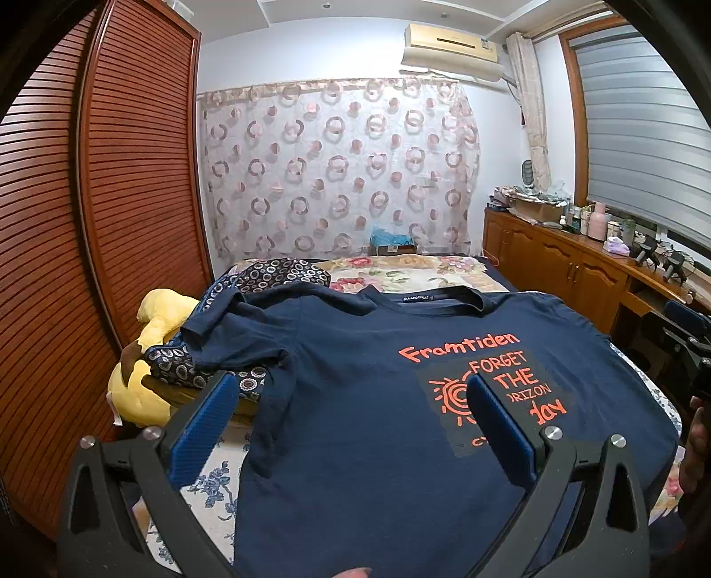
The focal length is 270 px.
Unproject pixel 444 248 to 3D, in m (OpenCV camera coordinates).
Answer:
(0.777, -0.404, 2.209)

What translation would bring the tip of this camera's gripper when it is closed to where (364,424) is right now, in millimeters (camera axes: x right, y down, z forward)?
(12, 94, 122)

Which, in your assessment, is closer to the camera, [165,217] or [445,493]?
[445,493]

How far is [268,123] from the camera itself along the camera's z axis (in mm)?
1738

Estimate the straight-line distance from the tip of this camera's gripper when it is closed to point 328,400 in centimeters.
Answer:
17.2

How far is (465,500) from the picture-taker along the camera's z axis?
6.40 inches

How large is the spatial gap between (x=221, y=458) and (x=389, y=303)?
365 millimetres

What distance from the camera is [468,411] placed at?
0.843 ft

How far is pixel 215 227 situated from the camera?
2.05 m

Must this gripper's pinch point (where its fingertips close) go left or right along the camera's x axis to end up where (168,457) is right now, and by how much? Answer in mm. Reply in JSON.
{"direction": "left", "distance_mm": 52}

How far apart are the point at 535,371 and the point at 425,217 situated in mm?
1996

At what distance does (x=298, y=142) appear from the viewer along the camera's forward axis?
1.83 meters

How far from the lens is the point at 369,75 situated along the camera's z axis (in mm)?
1614

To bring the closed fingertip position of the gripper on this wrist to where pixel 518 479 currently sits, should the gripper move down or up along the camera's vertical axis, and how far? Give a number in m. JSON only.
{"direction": "down", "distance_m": 0.021}

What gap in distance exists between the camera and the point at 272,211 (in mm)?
2046

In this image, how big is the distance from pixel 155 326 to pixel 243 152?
6.026 ft

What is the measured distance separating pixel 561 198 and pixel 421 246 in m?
1.23

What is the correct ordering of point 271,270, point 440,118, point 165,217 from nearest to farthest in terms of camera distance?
point 271,270 → point 165,217 → point 440,118

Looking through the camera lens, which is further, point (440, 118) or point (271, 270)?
point (440, 118)

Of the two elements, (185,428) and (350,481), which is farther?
(350,481)

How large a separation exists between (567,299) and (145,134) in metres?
2.18

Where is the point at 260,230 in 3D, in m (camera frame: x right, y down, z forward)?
(-0.751, -0.533, 2.099)

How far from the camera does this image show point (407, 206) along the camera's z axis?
6.856 ft

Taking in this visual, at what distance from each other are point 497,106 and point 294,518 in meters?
2.73

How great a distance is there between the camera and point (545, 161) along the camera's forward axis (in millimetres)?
1559

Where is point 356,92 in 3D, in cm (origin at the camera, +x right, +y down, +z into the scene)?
(3.0, -156.4, 168.0)

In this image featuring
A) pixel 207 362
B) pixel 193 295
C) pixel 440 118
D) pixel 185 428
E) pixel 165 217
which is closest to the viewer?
pixel 185 428
